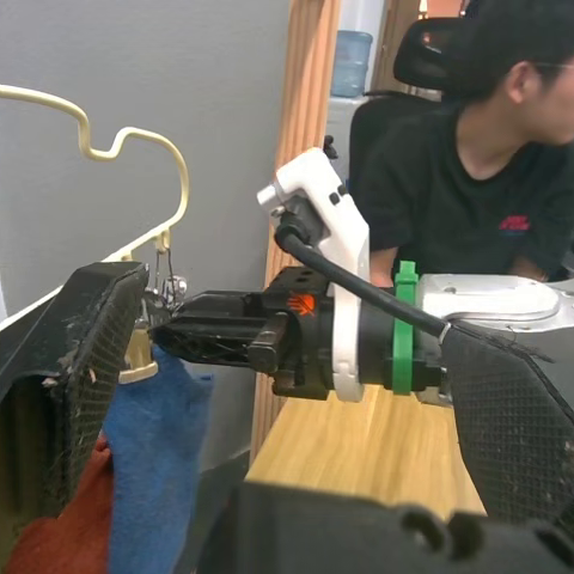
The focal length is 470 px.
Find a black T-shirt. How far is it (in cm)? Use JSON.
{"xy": [451, 221], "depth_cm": 88.0}
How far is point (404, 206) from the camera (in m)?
0.876
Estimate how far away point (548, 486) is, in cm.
6.9
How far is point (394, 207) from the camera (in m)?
0.875
